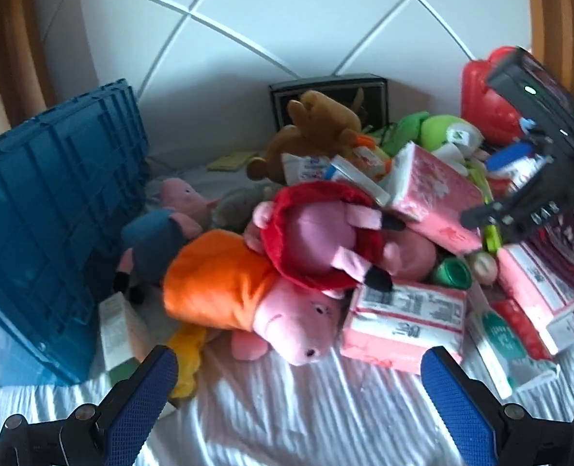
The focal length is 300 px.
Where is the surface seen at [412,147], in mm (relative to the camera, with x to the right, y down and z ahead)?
(138, -98, 305)

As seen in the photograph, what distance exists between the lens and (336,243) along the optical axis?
269 millimetres

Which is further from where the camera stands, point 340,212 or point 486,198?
point 486,198

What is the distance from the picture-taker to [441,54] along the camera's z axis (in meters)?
0.691

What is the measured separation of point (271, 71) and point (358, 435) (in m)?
0.798

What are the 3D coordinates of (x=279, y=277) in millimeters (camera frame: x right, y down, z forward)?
(-8, 44, 298)

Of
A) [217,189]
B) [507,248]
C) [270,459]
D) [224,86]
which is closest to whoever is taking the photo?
[270,459]

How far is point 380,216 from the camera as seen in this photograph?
0.281 m

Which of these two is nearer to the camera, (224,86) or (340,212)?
(340,212)

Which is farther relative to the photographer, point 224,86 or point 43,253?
point 224,86

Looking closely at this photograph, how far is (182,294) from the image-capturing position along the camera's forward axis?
28.7 cm

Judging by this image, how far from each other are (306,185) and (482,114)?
0.664m

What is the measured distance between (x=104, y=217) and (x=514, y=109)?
35.66 inches

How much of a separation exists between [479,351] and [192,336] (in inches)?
12.43

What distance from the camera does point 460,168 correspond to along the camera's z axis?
37.3cm

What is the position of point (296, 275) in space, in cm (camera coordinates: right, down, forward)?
(0.8, 3.7, 26.0)

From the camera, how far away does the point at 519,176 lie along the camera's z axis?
361mm

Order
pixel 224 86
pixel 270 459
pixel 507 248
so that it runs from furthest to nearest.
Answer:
pixel 224 86
pixel 507 248
pixel 270 459

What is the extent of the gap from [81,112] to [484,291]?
611mm

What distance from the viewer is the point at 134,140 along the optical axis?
552 millimetres

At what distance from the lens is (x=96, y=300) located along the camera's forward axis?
31.7 cm

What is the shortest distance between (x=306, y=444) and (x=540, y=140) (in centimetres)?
35.2

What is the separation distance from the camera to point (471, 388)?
7.1 centimetres
